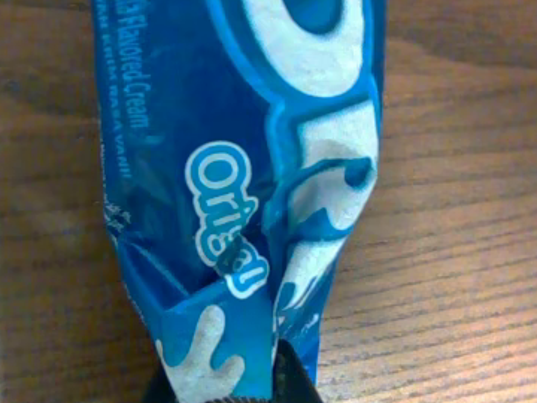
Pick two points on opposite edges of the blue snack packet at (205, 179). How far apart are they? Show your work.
Physical size: about 4.0 cm
Edge pixels: (105, 179), (375, 179)
Size in the image = 375 - 105 = 270 px
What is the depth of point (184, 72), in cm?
6.3
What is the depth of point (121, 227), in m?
0.07
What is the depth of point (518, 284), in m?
0.12
